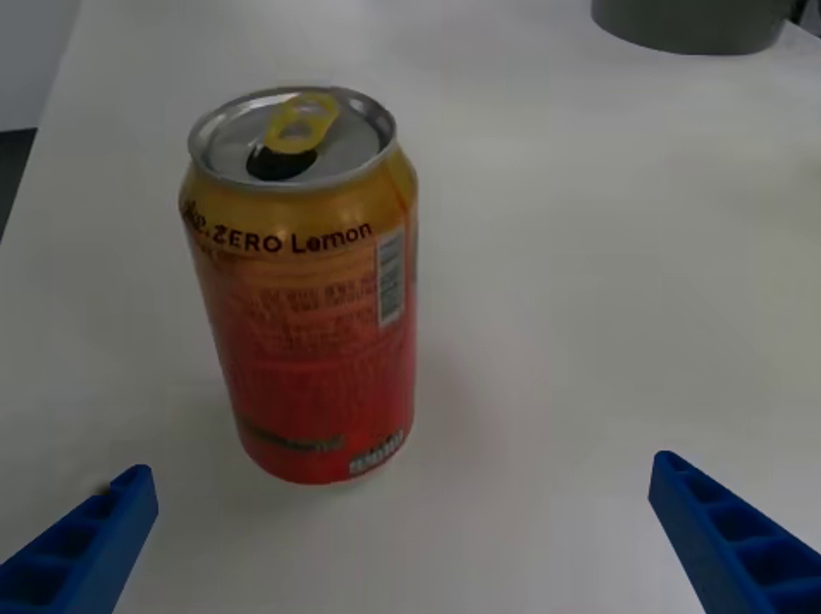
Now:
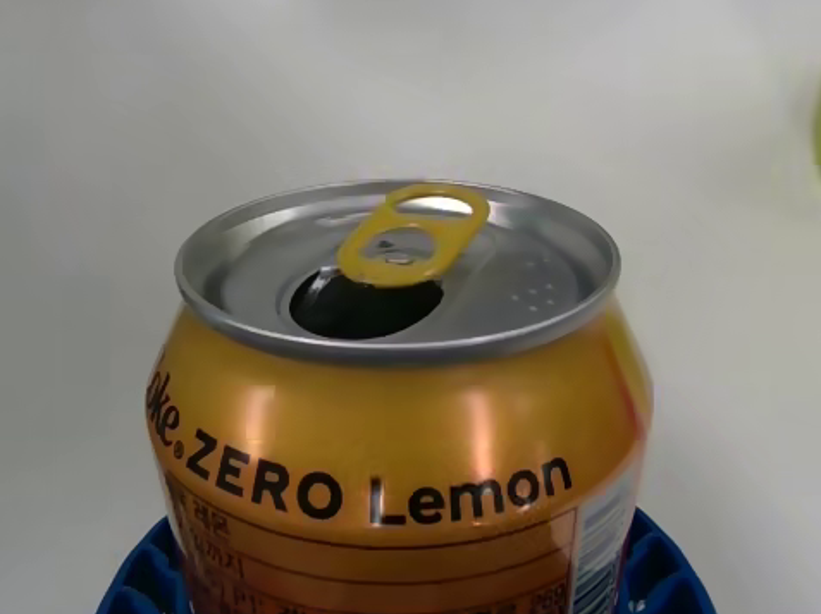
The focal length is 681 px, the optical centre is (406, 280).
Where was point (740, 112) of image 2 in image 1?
[774, 173]
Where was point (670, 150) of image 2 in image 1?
[717, 189]
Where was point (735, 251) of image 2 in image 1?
[786, 260]
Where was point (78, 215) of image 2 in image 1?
[146, 159]
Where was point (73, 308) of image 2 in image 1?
[132, 223]
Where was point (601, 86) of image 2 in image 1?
[651, 142]
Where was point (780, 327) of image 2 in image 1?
out of view
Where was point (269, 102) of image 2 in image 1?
hidden
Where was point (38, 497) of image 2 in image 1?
[69, 365]
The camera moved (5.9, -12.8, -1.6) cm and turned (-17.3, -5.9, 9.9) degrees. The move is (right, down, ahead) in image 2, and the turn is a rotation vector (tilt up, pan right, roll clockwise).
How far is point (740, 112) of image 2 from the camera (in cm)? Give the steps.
Same point in image 1: (774, 173)
Lens distortion: small
With the camera's turn undone = (774, 173) rotated by (17.3, 5.9, -9.9) degrees = (875, -156)
Shift in y = -156 − 112 = -268 px
Pixels from centre = -156 − 280 = -436 px
Depth = (focal length × move down − pixels from centre × move ahead) / shift = (681 × (-12.8) − (-436) × (-1.6)) / (-268) = (-8716.8 − 697.6) / (-268) = -9414.4 / (-268) = 35.1 cm
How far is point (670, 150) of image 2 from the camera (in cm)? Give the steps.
Same point in image 1: (717, 189)
Lens distortion: small
With the camera's turn undone = (717, 189) rotated by (17.3, 5.9, -9.9) degrees = (803, -119)
Shift in y = -119 − 150 = -269 px
Pixels from centre = -119 − 280 = -399 px
Depth = (focal length × move down − pixels from centre × move ahead) / shift = (681 × (-12.8) − (-399) × (-1.6)) / (-269) = (-8716.8 − 638.4) / (-269) = -9355.2 / (-269) = 34.8 cm
